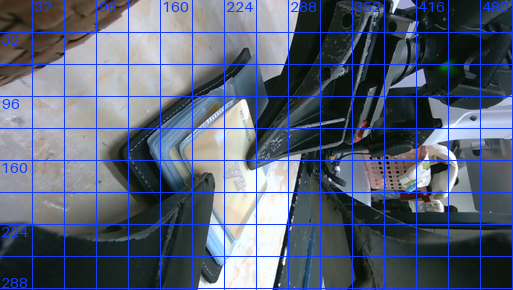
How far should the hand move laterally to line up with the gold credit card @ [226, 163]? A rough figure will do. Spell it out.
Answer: two centimetres left
